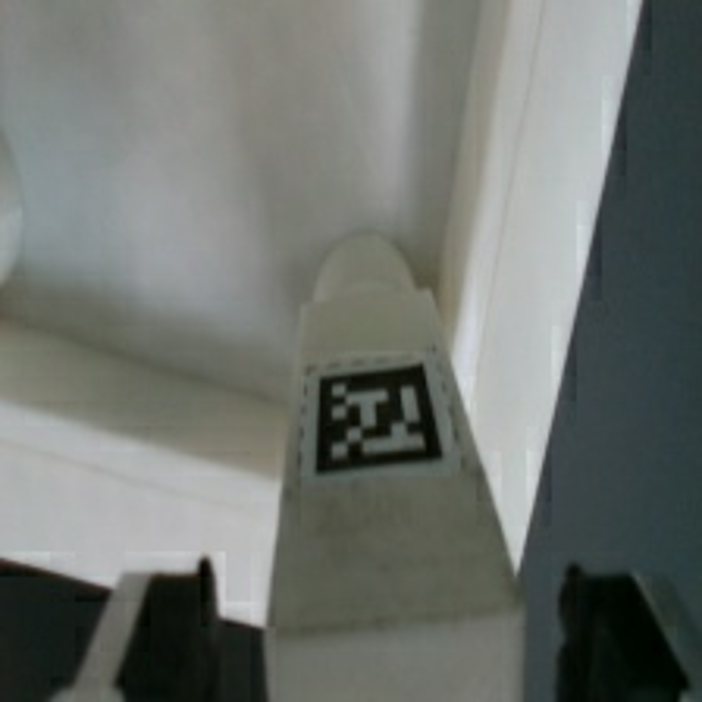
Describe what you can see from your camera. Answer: A pale, tapered block with a rounded tip and a black-and-white square marker on it points into the corner of a white, raised-edge tray or box. Part of another pale rounded object shows at the left edge, and a dark bluish-grey surface lies to the right. Dark gripper fingers are visible at the bottom on either side.
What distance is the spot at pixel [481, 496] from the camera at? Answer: About 7.2 cm
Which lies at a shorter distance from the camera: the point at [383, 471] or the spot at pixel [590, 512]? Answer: The point at [383, 471]
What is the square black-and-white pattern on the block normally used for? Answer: It is a marker that lets a camera identify an object and track its position and orientation.
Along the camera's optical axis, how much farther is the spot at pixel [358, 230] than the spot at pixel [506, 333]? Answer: About 2.1 cm
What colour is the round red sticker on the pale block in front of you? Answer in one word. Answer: Black-and-white; it's square.
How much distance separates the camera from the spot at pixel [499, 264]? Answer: About 12.0 cm
